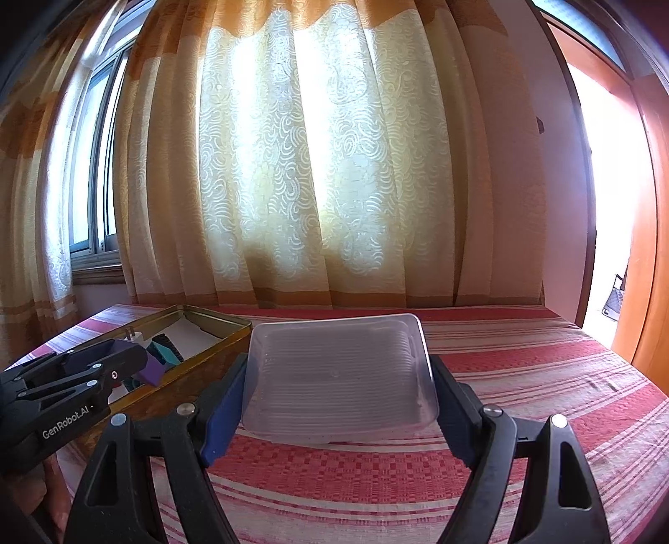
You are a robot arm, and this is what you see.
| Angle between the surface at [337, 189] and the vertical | 7° |
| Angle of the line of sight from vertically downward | 78° |
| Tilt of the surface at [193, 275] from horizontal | 86° |
